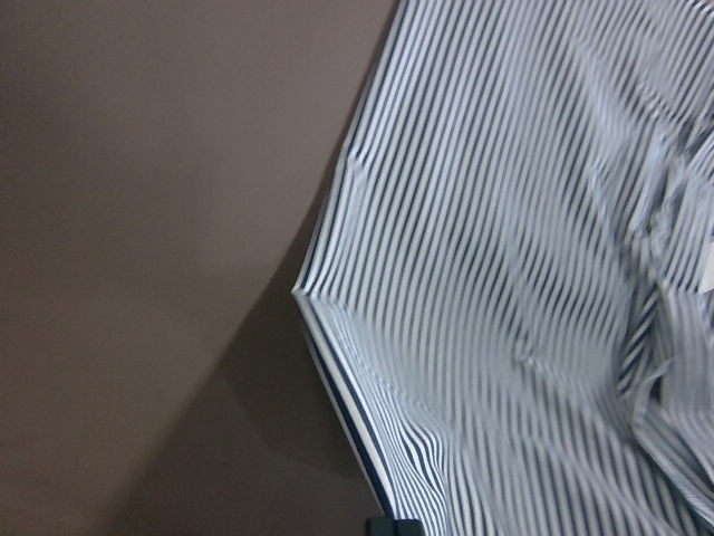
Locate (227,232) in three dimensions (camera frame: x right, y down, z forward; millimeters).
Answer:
(-70, -21, 280)

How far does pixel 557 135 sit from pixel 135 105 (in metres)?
0.261

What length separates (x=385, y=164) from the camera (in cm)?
30.8

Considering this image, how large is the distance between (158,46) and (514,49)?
219 millimetres

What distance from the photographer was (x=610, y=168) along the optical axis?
358mm

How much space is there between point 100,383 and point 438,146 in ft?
0.754

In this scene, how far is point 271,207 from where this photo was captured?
0.942 ft

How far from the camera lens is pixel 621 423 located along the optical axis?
12.90 inches

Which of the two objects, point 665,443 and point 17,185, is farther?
point 665,443

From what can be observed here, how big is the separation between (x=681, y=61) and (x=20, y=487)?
0.496m

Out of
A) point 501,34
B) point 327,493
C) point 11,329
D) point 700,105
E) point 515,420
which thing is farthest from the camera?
point 700,105

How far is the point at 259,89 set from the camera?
0.945 feet

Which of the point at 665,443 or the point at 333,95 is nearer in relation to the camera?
the point at 333,95

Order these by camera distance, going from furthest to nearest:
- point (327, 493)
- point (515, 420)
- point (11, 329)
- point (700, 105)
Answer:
point (700, 105) > point (515, 420) > point (327, 493) > point (11, 329)

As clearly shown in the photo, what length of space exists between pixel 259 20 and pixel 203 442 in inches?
9.12

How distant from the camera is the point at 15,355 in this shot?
0.249 meters

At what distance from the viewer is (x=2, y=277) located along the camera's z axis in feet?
0.814

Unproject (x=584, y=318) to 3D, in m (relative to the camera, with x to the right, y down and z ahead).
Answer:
(0.150, 0.032, 0.344)

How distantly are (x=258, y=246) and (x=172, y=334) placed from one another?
0.064m

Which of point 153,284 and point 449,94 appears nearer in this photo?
point 153,284

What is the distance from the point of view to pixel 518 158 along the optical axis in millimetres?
337

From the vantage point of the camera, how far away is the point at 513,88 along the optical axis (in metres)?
0.338

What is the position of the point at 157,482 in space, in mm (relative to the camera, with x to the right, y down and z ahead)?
(-102, 108, 264)
